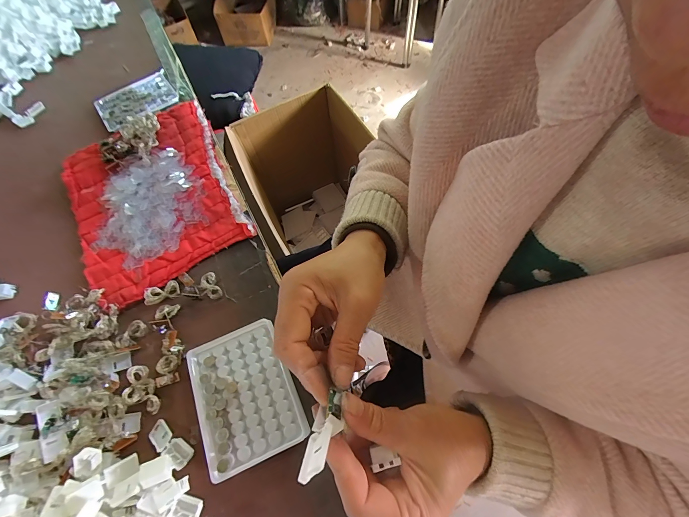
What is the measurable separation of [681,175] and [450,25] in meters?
0.159

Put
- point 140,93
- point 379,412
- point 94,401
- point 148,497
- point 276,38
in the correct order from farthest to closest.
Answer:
point 276,38 > point 140,93 > point 94,401 > point 148,497 > point 379,412

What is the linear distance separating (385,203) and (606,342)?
18.8cm

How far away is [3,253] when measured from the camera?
42.1cm

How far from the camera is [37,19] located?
643 mm

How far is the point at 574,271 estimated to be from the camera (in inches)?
7.91

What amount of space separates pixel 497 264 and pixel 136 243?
43.8 centimetres

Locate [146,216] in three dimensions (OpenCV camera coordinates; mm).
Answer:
(-279, -60, 422)

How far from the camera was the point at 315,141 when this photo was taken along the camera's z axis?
102.2 centimetres

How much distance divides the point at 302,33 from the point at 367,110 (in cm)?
80.4

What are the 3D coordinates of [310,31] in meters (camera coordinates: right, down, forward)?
(-0.209, -1.397, 1.843)

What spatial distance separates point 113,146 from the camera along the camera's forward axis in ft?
1.525

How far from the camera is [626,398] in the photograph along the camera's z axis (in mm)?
173

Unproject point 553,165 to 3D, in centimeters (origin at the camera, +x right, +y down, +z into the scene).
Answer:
(11.2, -5.0, 16.0)

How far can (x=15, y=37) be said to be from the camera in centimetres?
59.8

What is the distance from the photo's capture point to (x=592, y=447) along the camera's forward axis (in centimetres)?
22.6

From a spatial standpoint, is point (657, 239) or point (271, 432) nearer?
point (657, 239)

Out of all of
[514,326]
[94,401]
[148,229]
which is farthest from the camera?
[148,229]

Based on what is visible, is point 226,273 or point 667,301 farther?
point 226,273

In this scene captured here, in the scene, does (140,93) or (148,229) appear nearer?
(148,229)

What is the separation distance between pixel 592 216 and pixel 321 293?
16.7cm

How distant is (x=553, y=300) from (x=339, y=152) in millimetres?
1027

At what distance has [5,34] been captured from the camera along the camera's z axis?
0.595 metres
